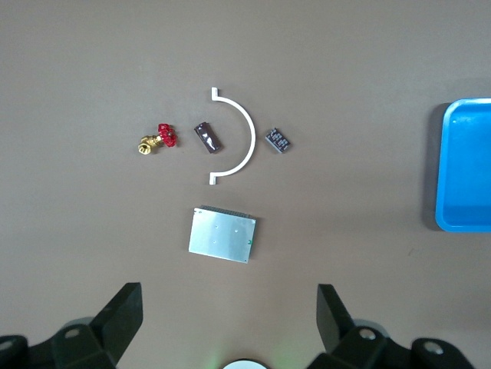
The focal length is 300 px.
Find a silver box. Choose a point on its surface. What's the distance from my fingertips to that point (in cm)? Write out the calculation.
Where the fingertips would meet: pixel (229, 300), depth ≈ 16.4 cm
Silver box: pixel (222, 234), depth ≈ 62.5 cm
Forward = object depth − fingertip depth = 62.5 − 16.4 = 46.1 cm
Right of the fingertips ≈ -4.2 cm
Down from the fingertips ≈ 3.5 cm
Straight-line distance = √(forward² + right² + down²) = √(46.1² + (-4.2)² + 3.5²) = 46.4 cm
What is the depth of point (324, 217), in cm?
64.4
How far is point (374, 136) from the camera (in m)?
0.612
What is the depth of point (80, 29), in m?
0.613
